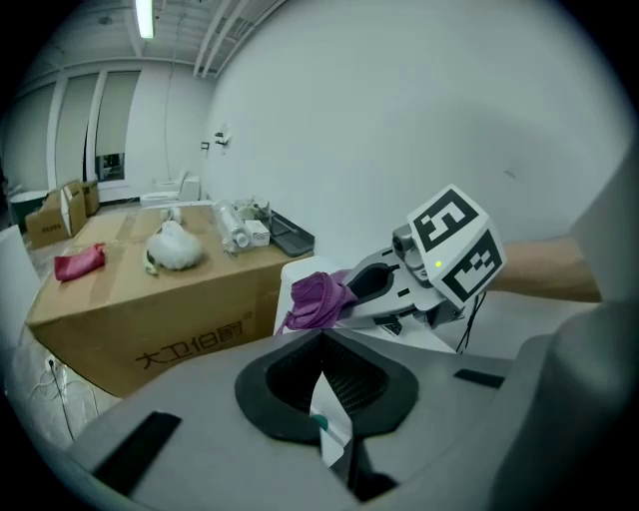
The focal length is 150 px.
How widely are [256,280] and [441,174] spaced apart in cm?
51.4

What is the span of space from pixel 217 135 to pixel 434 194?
5.642 feet

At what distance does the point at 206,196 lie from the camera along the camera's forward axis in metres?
1.73

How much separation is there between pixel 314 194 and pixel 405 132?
32.3cm

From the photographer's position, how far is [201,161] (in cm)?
193.3

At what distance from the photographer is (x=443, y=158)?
230mm

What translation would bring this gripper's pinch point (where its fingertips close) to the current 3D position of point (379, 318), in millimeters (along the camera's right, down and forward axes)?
(55, 15, 37)

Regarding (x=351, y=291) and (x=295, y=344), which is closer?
(x=295, y=344)

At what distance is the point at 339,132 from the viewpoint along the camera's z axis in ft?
1.23

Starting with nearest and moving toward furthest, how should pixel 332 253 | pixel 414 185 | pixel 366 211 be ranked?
pixel 414 185 → pixel 366 211 → pixel 332 253

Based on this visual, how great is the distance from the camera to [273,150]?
23.67 inches

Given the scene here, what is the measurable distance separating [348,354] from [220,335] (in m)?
0.48

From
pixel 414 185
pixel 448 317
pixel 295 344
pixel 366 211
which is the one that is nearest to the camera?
pixel 295 344

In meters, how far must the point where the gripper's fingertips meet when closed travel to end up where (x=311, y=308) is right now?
0.05

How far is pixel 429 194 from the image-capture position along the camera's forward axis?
0.27 m

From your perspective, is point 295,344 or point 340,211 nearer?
point 295,344

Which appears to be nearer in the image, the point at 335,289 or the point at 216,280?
the point at 335,289

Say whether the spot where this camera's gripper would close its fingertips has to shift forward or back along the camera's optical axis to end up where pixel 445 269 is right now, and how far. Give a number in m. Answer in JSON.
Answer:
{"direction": "back", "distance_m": 0.024}

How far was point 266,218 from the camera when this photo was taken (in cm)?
62.0

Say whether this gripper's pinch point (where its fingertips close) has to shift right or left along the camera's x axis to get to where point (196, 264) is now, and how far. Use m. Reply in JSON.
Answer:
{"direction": "left", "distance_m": 0.315}

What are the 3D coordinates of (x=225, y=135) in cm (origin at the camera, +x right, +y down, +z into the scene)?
(-83.9, -105.7, 98.9)

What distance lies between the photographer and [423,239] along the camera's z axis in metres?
0.12

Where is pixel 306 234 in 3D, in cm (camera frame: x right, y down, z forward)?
(-5.1, -7.4, 53.2)

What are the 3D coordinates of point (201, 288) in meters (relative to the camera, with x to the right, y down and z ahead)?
(-0.265, 0.077, 0.281)

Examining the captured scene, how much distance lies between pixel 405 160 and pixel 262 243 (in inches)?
18.37

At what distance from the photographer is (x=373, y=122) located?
12.01 inches

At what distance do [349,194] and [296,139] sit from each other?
0.34 metres
